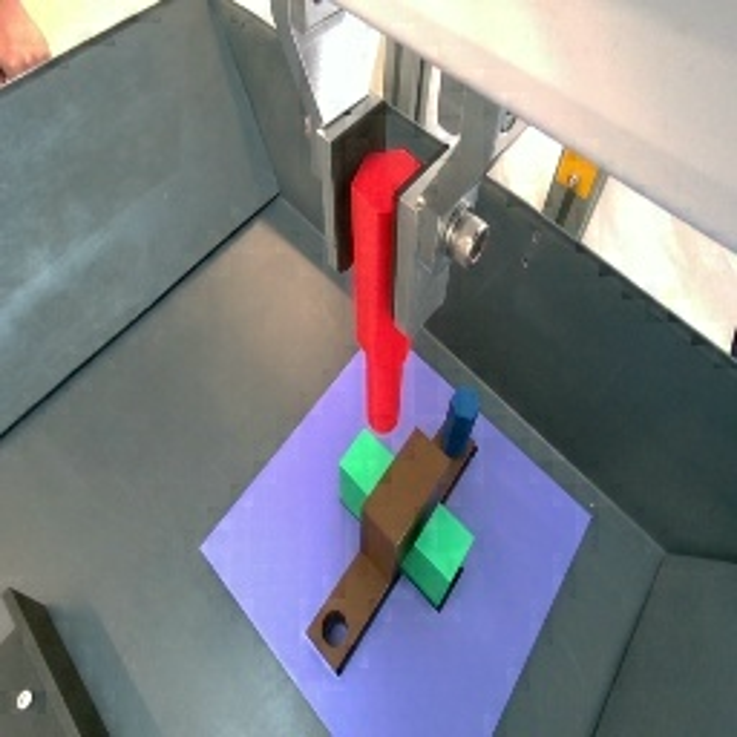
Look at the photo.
1. How far is the brown block from me, looking through this camera, in millimeters? Answer "null" if you can't see it.
286
2. I need to know which of the blue peg and the surface at [174, 459] is farther from the camera. Answer "null" if you can't see it.
surface at [174, 459]
3. Is the board at [505, 565] more in the foreground than the surface at [439, 418]? (yes/no)
Answer "null" if you can't see it.
yes
